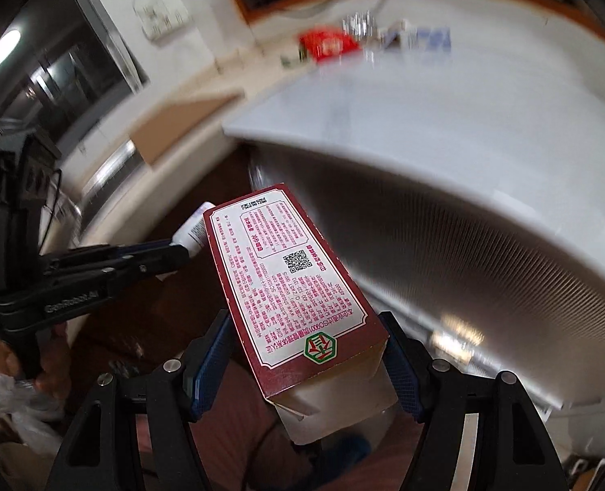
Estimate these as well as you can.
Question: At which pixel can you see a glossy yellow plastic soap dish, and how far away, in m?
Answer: I can't find the glossy yellow plastic soap dish in this picture.

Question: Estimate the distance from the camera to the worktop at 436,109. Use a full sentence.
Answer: Along the camera's viewing axis, the worktop at 436,109 is 0.177 meters out.

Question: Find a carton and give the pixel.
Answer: 290,276

